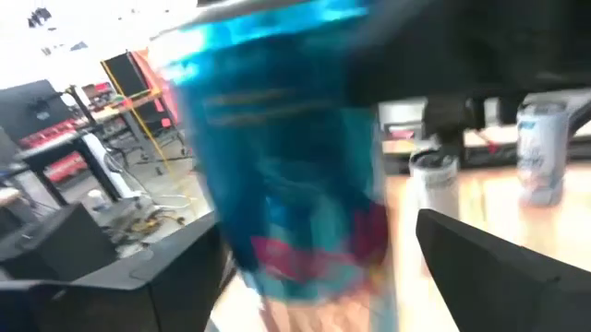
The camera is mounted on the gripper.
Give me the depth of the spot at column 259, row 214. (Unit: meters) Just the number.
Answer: 0.077
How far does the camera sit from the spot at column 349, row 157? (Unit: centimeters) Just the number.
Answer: 7.1
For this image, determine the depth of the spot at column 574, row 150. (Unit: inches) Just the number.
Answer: 20.9
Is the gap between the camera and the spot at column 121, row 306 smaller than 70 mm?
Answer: yes
